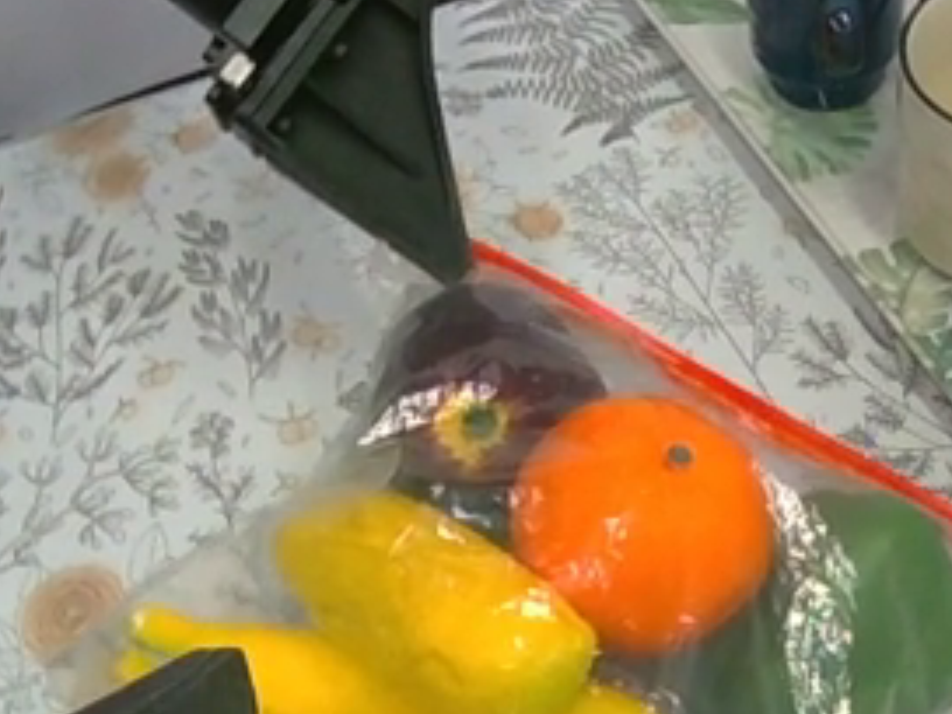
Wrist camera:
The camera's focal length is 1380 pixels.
Nudging the food located at (645, 516) so it sits further from the image's vertical centre line means moving it which way, left or right?
right
To look directly at the food located at (645, 516), should a person facing the camera head-on turn right or left?
left
